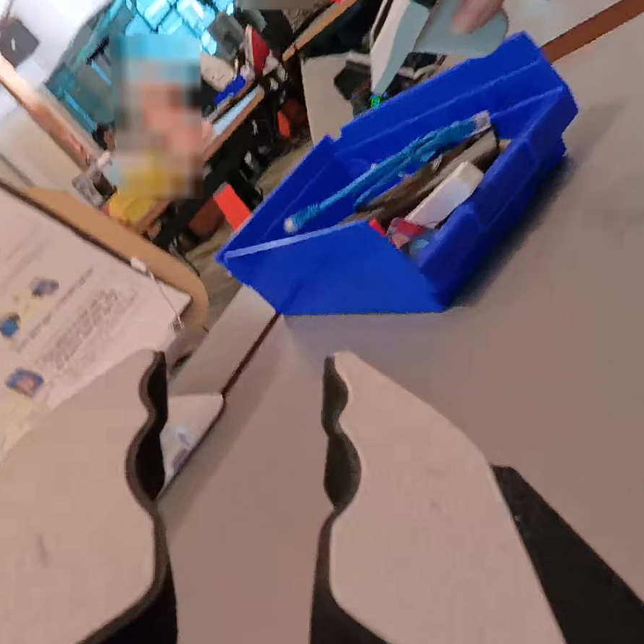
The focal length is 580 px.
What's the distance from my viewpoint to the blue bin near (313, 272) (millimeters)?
537 mm
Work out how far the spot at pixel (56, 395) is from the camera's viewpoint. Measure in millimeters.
480 mm
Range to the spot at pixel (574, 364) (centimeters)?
34.8 cm
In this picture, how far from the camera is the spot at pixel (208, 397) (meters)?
0.640 m
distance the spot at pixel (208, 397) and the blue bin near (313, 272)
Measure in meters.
0.203 m
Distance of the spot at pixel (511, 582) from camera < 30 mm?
No
